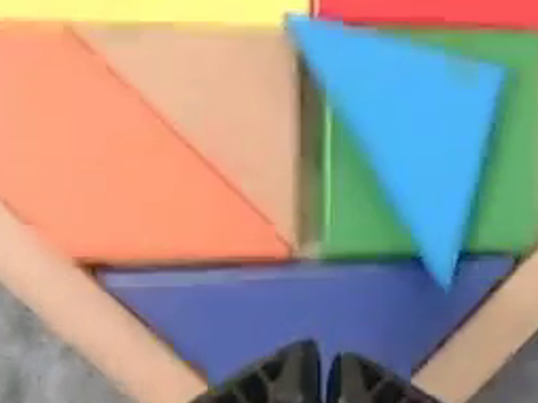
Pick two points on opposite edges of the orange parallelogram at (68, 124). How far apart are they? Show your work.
Real span ≈ 2.6 cm
Edge pixels: (0, 198), (116, 74)
Span in pixels = √((116 − 0)² + (198 − 74)²) = 170 px
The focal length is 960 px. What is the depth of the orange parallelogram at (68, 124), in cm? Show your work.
Distance from the camera = focal length × real span ÷ span in pixels = 960 × 2.6 ÷ 170 = 14.7 cm
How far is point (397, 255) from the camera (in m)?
0.163
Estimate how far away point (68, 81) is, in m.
0.149
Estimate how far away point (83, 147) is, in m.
0.150
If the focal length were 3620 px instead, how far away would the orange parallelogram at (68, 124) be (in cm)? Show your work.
Distance from the camera = focal length × real span ÷ span in pixels = 3620 × 2.6 ÷ 170 = 55.4 cm
